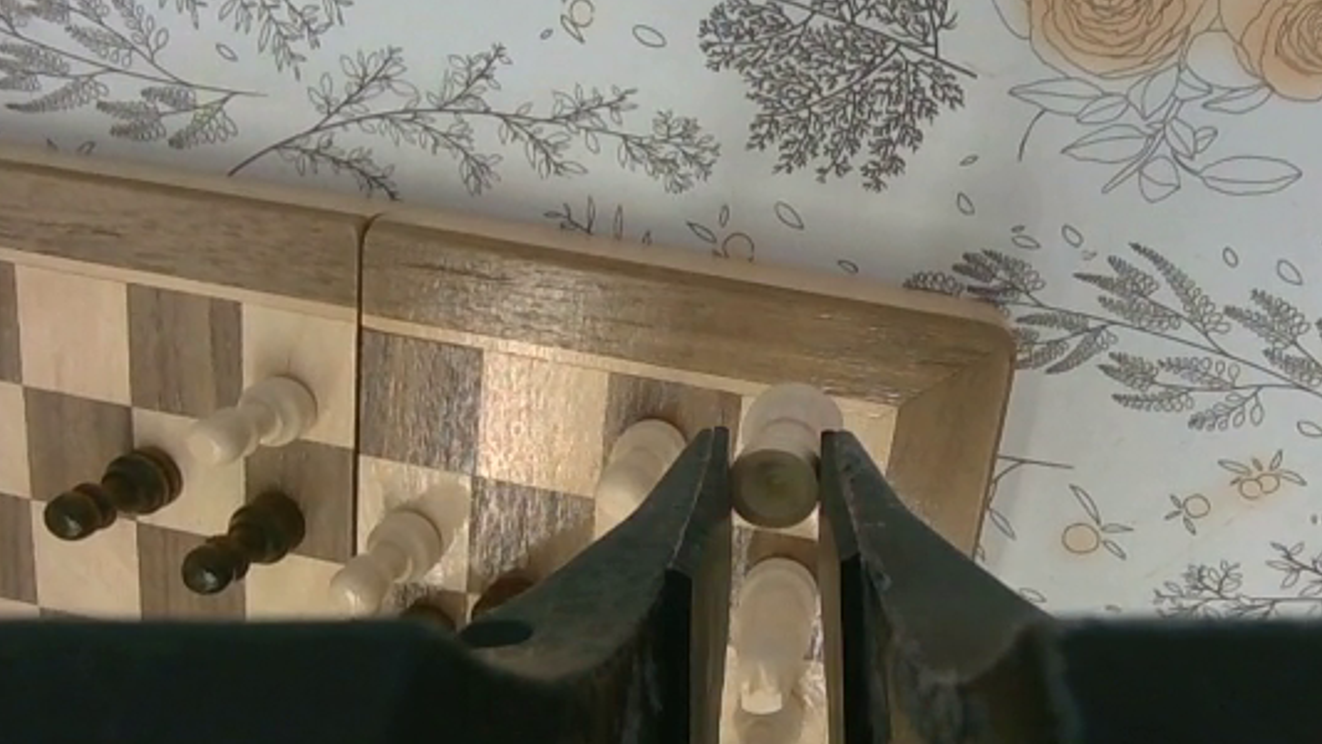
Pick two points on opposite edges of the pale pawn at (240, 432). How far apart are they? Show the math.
Physical size ≈ 2.8 cm
Edges: (197, 459), (308, 392)
Size in pixels = √((308 − 197)² + (459 − 392)²) = 130 px
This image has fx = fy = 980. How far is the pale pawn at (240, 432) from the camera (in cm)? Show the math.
Depth = focal length × physical size / size in pixels = 980 × 2.8 / 130 = 21.1 cm
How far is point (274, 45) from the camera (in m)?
0.23
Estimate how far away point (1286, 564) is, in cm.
22.9
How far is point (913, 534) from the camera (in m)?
0.10
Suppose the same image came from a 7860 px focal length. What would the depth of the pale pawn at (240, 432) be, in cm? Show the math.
Depth = focal length × physical size / size in pixels = 7860 × 2.8 / 130 = 169.3 cm
